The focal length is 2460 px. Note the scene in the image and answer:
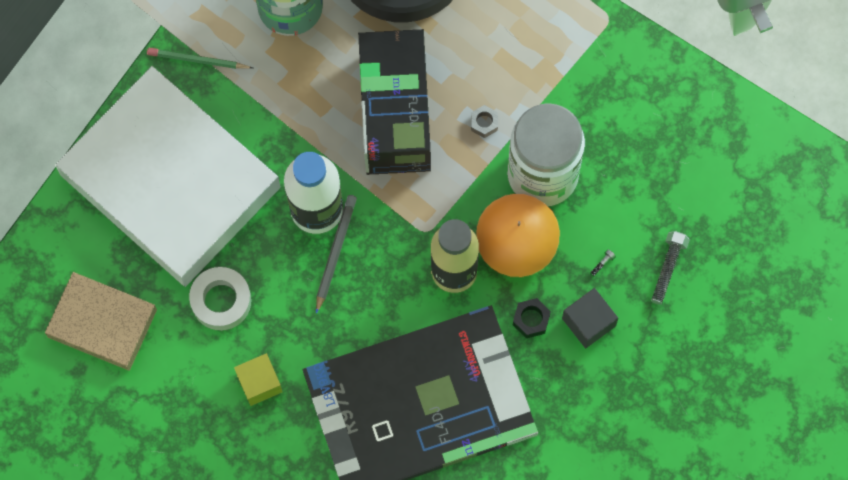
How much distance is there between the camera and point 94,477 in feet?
7.550

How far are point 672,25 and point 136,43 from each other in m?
0.696

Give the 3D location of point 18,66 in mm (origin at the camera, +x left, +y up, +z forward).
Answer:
(525, 225, 3182)

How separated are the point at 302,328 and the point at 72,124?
0.920 metres

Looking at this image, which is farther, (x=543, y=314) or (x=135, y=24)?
(x=135, y=24)

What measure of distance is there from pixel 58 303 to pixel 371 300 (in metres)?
0.296

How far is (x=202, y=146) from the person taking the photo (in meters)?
2.345

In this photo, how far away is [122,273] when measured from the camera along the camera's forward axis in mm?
2353

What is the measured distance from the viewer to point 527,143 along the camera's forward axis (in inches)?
88.75

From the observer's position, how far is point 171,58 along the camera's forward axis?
2404mm

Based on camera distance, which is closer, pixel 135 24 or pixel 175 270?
pixel 175 270

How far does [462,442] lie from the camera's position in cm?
229.2

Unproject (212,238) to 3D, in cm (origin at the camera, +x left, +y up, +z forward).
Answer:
(20.0, 0.1, 232.1)

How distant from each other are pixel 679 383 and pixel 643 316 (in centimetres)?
7.3

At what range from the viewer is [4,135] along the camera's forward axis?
10.361 ft

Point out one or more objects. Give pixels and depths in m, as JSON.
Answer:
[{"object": "box", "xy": [168, 176], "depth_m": 2.338}, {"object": "bolt", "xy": [669, 264], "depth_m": 2.336}]

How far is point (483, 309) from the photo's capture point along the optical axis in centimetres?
232.5
